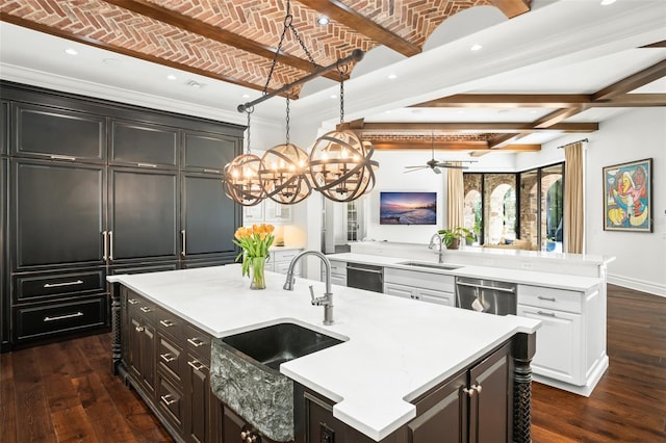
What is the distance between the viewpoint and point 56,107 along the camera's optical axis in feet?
13.1

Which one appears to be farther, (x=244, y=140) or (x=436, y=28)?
(x=244, y=140)

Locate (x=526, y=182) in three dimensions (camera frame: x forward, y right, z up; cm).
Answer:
(1012, 536, 108)

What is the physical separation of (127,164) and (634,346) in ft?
19.8

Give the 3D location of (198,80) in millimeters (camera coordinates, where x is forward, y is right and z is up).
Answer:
(4242, -1569, 1642)

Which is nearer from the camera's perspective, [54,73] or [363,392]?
[363,392]

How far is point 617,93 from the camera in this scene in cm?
490

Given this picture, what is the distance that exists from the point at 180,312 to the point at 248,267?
72cm

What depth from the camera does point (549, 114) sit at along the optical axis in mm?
6293

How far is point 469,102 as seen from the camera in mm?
5086

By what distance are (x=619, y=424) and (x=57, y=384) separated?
4.25m

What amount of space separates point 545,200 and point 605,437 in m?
8.28

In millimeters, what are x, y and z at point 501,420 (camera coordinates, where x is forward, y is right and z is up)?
(1677, 773, -917)

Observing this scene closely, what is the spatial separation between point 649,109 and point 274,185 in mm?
7012

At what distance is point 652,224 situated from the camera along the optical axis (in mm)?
6254

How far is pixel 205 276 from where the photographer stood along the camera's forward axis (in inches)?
128

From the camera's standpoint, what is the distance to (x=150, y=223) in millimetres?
4648

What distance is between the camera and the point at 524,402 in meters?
1.77

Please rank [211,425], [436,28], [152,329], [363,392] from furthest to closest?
[436,28] → [152,329] → [211,425] → [363,392]

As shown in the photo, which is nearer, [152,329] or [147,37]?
[152,329]

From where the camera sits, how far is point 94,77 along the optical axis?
405 centimetres

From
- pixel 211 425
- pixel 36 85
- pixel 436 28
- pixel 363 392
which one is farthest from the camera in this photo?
pixel 36 85

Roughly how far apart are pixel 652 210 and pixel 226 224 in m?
7.13
